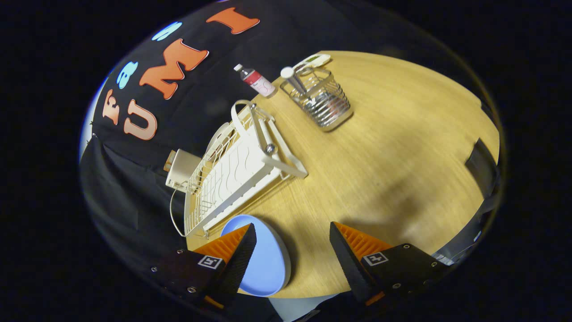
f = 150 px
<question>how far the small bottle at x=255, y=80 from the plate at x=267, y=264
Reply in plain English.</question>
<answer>Straight-line distance, the small bottle at x=255, y=80 to the plate at x=267, y=264: 53.5 cm.</answer>
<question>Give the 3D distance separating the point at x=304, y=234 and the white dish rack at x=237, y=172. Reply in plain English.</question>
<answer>The real-world distance between the point at x=304, y=234 and the white dish rack at x=237, y=172 is approximately 26.4 cm.</answer>
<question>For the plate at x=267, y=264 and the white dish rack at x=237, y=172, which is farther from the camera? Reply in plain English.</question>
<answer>From the camera's viewpoint, the farther of the plate at x=267, y=264 and the white dish rack at x=237, y=172 is the white dish rack.</answer>
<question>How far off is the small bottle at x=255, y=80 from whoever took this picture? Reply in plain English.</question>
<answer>The estimated depth of the small bottle at x=255, y=80 from the camera is 37.6 cm.</answer>
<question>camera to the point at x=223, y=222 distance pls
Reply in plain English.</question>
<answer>The picture puts the point at x=223, y=222 at a depth of 34.4 cm.</answer>
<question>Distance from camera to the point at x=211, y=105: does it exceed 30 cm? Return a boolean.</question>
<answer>True</answer>
